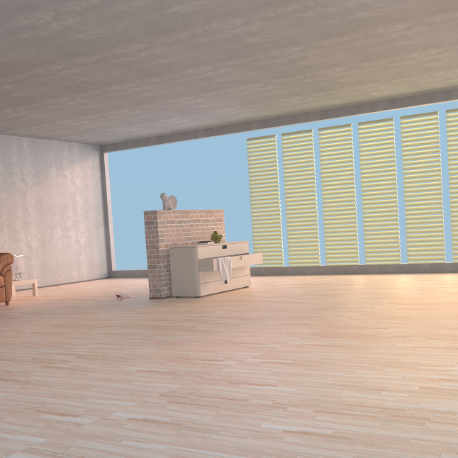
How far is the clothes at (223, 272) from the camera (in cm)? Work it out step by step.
Edges: (223, 257), (228, 282)
Actual span ~ 30.9 cm
Span in pixels = sqrt((228 - 223)**2 + (282 - 257)**2) = 25 px
Focal length ~ 630 px
Depth = focal length * actual span / span in pixels = 630 * 30.9 / 25 = 778.7 cm
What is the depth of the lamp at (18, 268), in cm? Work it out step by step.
Edges: (17, 254), (17, 280)
Actual span ~ 37.2 cm
Span in pixels = 280 - 254 = 26 px
Depth = focal length * actual span / span in pixels = 630 * 37.2 / 26 = 901.4 cm
